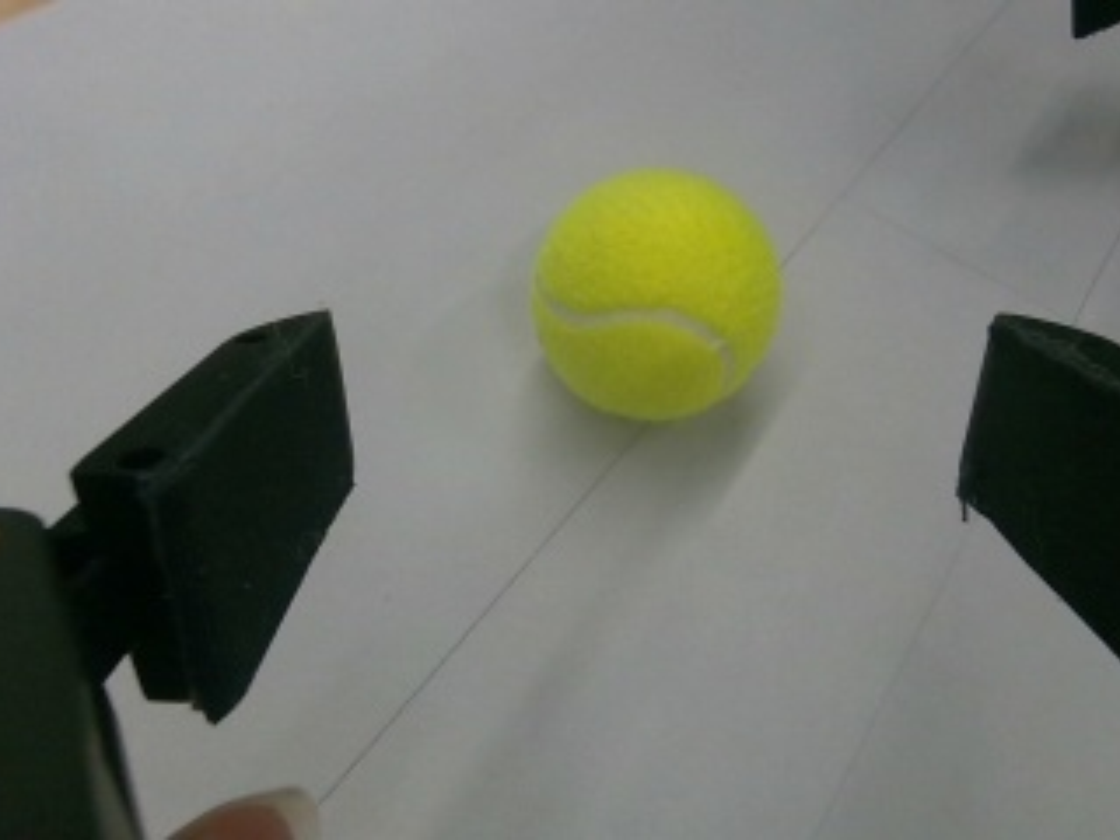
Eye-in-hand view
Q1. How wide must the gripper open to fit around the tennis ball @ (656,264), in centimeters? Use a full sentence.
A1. The real width of the tennis ball @ (656,264) is roughly 6 centimeters.

